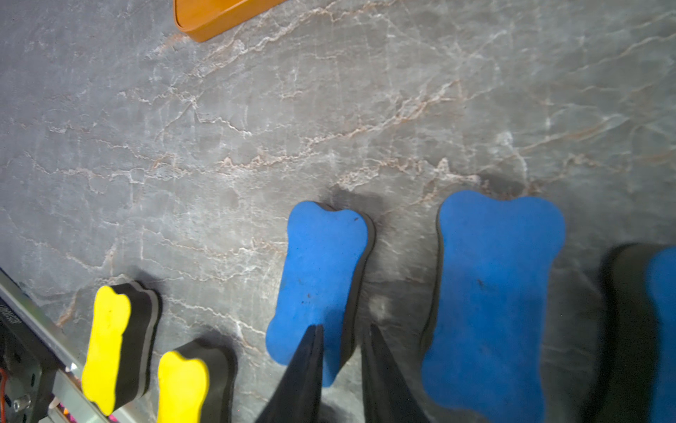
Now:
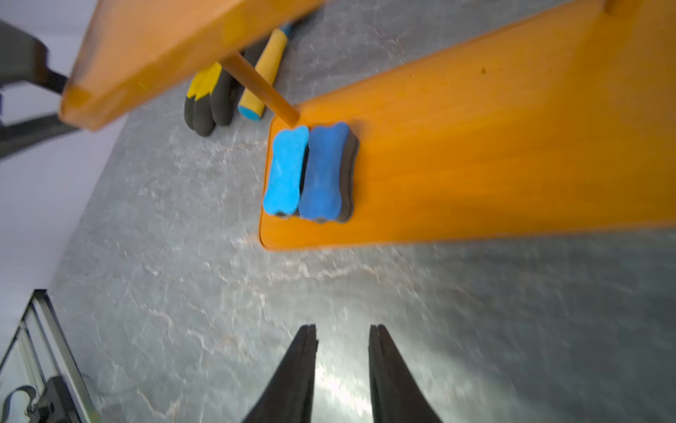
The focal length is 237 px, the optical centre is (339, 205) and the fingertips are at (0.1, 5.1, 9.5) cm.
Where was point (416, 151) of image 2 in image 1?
out of view
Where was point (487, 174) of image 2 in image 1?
out of view
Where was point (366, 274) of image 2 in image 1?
[317, 18]
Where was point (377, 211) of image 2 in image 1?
out of view
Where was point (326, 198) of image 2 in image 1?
out of view
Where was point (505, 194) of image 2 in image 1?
out of view
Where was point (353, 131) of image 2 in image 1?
out of view
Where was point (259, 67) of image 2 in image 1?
out of view
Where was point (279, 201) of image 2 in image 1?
out of view
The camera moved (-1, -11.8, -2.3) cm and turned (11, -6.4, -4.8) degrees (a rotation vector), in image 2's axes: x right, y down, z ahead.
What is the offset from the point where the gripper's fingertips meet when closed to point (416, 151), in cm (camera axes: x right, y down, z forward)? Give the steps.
In image 1: out of view, so can't triangulate
Depth ≈ 17.3 cm
Right of the camera ≈ 5.6 cm
Down from the camera ≈ -3.7 cm
Offset = (right, down, depth) − fingertips = (5.6, -3.7, 17.3) − (0.1, 5.1, 9.5) = (5.5, -8.8, 7.8) cm
Would closing now pinch that exact spot? no
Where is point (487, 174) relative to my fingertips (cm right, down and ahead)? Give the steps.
In image 1: out of view, so can't triangulate
Depth ≈ 14.8 cm
Right of the camera = (x − centre x) × depth / focal length = (487 − 339) × 14.8 / 237 = 9.2 cm
Down from the camera = (y − centre y) × depth / focal length = (174 − 205) × 14.8 / 237 = -1.9 cm
Offset = (right, down, depth) − fingertips = (9.2, -1.9, 14.8) − (0.1, 5.1, 9.5) = (9.1, -7.0, 5.3) cm
Would closing now pinch that exact spot? no
